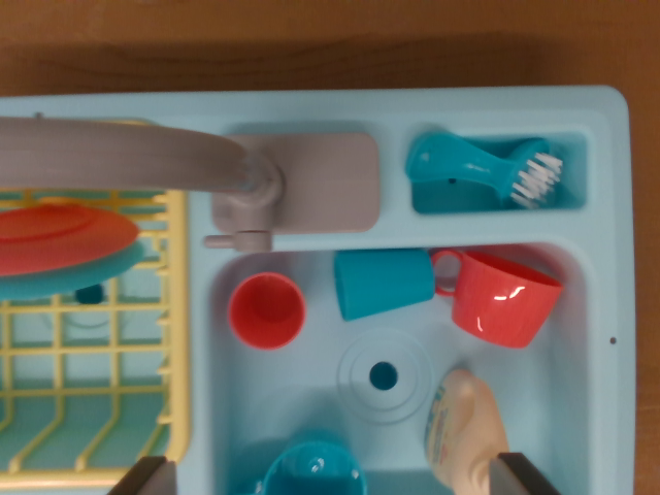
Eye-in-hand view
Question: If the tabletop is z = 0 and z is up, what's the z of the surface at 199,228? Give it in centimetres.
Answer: 10.8 centimeters.

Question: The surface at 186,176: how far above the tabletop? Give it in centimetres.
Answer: 24.5 centimeters.

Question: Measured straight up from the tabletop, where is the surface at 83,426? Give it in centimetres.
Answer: 7.1 centimeters.

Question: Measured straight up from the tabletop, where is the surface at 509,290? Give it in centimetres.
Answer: 9.1 centimeters.

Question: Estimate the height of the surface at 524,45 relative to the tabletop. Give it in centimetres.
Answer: 0.0 centimeters.

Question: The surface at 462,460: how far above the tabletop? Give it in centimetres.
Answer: 12.2 centimeters.

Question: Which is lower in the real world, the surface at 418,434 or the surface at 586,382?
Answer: The surface at 418,434.

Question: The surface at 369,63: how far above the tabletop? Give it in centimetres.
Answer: 0.0 centimeters.

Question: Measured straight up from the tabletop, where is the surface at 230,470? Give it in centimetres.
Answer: 7.6 centimeters.

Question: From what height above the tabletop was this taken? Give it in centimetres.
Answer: 42.7 centimeters.

